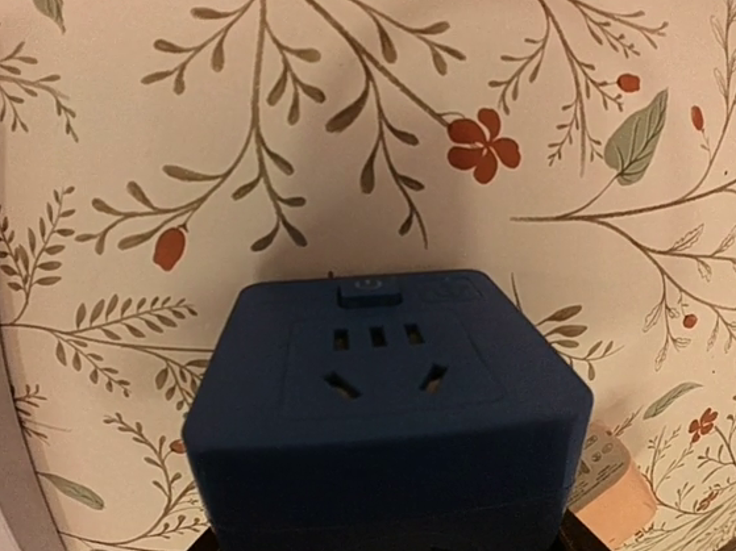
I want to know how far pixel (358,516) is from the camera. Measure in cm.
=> Around 5.8cm.
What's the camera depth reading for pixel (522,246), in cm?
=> Around 11.4cm.
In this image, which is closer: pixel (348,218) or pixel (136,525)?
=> Pixel (348,218).
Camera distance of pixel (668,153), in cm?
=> Around 11.1cm.
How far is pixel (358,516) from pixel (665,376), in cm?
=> Around 13.8cm.
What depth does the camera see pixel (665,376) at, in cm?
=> Around 13.8cm.
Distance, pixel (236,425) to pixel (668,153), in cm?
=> Around 13.3cm.
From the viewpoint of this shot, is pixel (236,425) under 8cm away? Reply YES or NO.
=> YES.
